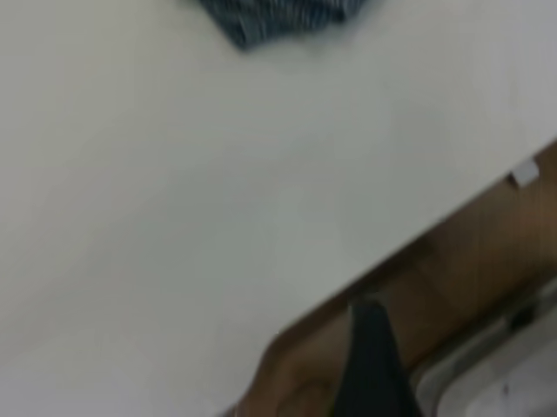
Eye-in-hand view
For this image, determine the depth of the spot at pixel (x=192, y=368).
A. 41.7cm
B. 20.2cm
A

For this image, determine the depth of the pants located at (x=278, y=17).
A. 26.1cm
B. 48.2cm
B

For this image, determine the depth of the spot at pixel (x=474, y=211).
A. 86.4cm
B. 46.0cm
A

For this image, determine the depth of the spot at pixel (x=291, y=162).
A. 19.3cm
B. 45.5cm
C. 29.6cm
B

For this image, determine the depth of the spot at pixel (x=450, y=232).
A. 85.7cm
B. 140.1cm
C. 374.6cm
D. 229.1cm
A

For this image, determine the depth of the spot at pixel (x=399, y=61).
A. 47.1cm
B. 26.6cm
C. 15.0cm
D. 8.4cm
A

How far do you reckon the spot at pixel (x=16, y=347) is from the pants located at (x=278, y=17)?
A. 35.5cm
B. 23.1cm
A

